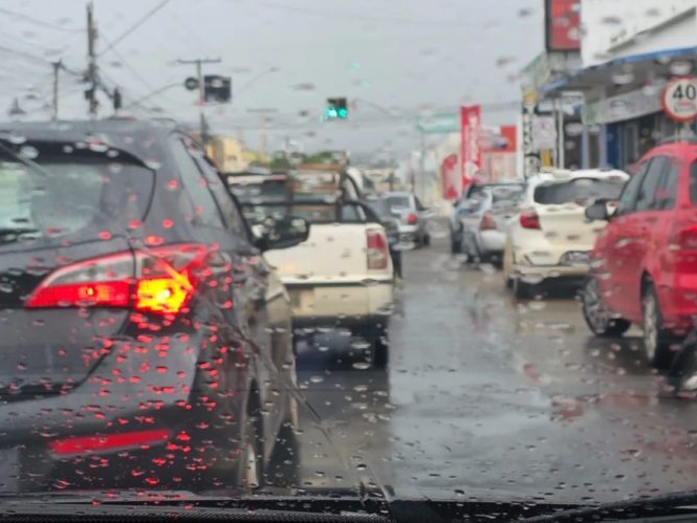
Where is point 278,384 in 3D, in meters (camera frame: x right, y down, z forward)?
(-0.30, 0.53, 5.40)

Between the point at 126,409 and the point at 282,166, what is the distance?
3.72m

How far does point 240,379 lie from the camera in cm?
437

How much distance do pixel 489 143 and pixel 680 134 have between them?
2.12 metres

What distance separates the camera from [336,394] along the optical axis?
6953mm

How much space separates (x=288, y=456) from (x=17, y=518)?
76.9 inches

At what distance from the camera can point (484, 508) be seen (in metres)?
2.98

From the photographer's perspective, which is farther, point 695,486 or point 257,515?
point 695,486

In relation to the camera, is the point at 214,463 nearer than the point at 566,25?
Yes

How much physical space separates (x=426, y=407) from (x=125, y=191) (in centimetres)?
309

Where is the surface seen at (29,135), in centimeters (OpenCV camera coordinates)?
(-105, -42, 412)

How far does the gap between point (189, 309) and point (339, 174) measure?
440 centimetres

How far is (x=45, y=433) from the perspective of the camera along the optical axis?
12.1 ft

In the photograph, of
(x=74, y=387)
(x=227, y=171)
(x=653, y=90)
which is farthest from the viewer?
(x=653, y=90)

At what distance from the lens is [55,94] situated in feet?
19.7

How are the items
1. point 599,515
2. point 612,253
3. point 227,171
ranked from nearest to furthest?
point 599,515
point 227,171
point 612,253

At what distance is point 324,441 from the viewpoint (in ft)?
17.8

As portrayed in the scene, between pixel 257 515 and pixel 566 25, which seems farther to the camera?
pixel 566 25

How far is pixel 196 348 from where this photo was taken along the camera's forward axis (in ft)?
12.9

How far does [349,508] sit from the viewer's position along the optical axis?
9.45 ft

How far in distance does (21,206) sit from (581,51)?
13.3 meters

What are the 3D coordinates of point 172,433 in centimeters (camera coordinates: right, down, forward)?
(-54, 52, 380)

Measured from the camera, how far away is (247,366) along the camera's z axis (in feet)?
14.8
